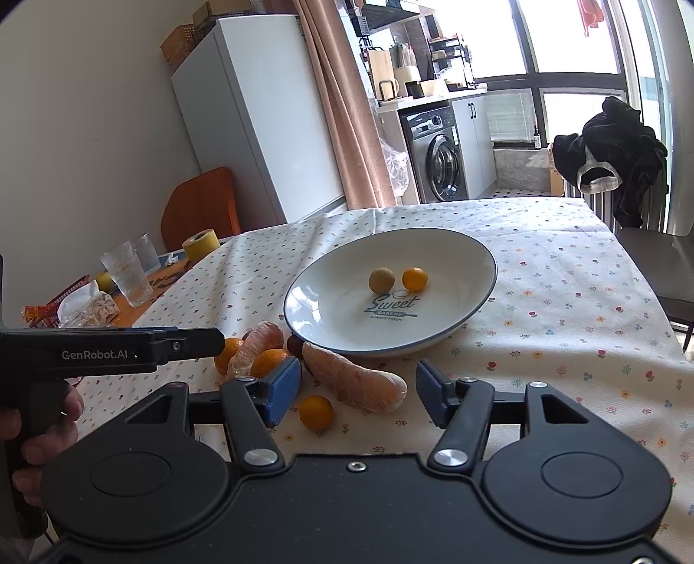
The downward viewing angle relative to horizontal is 29 degrees.
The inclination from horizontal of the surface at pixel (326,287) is 42 degrees.
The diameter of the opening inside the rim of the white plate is 192 mm.
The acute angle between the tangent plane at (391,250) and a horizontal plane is 38 degrees.
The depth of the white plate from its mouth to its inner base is 33 mm.
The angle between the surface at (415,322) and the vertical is 88 degrees.
